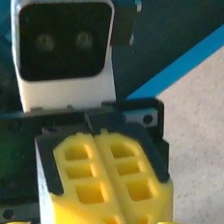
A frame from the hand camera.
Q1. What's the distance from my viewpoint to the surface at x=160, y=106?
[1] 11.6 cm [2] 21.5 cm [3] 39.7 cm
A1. [2] 21.5 cm

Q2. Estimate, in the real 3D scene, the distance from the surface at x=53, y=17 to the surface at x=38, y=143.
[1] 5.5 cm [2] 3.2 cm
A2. [1] 5.5 cm

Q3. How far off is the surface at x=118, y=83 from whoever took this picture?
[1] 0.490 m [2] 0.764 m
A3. [2] 0.764 m

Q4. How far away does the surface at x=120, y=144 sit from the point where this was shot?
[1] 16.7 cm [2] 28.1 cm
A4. [1] 16.7 cm

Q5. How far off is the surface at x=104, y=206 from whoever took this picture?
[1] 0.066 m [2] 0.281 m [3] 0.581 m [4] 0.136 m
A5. [4] 0.136 m

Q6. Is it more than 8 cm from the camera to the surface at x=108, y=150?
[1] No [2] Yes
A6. [2] Yes

